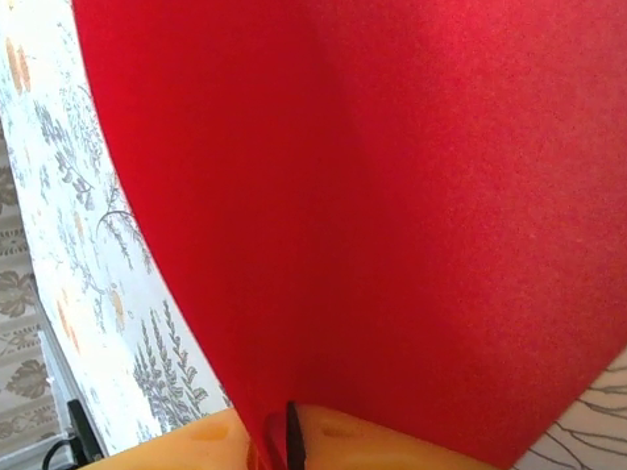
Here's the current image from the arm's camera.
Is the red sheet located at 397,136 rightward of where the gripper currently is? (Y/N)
Y
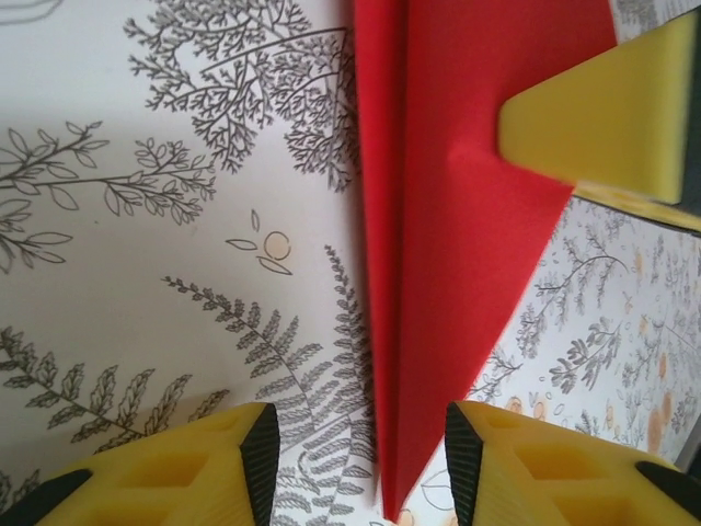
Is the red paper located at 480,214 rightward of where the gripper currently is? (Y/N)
Y
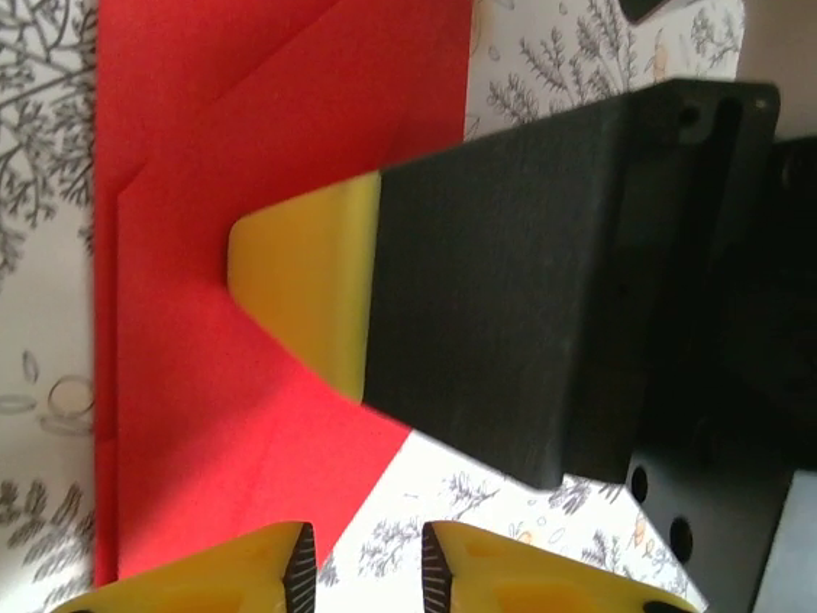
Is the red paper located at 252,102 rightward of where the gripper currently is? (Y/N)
N
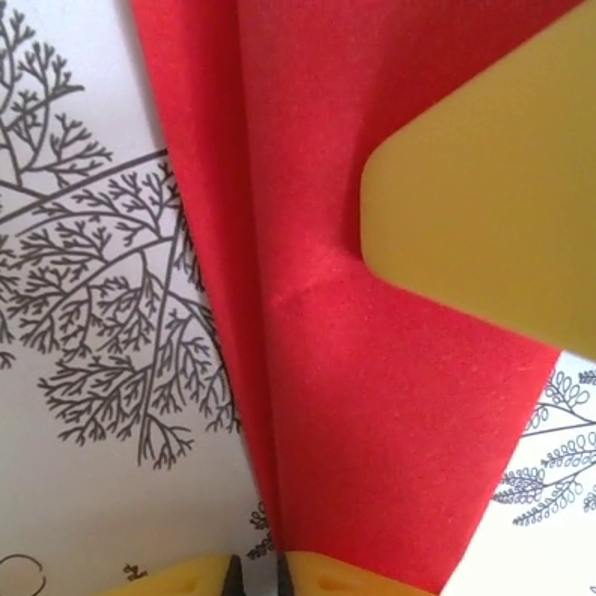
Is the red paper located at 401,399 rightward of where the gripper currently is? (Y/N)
Y
